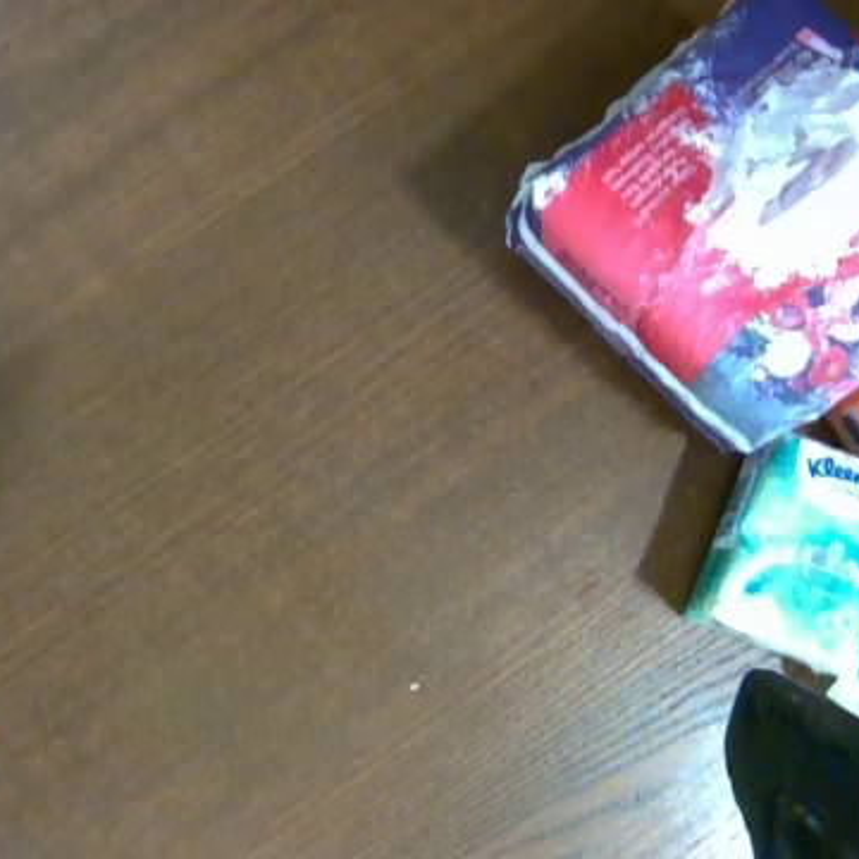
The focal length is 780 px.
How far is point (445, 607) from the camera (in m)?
0.29
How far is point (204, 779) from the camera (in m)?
0.28
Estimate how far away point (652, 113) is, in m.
0.26
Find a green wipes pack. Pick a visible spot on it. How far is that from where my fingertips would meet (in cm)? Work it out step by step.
Where the fingertips would meet: at (344, 711), depth ~ 9.5 cm
Green wipes pack: at (800, 564), depth ~ 26.3 cm
Ahead = object depth - fingertip depth = 26.3 - 9.5 = 16.8 cm
Right of the fingertips ~ 15.5 cm
Down from the fingertips ~ 1.2 cm
Straight-line distance = sqrt(ahead**2 + right**2 + down**2) = sqrt(16.8**2 + 15.5**2 + 1.2**2) = 22.9 cm
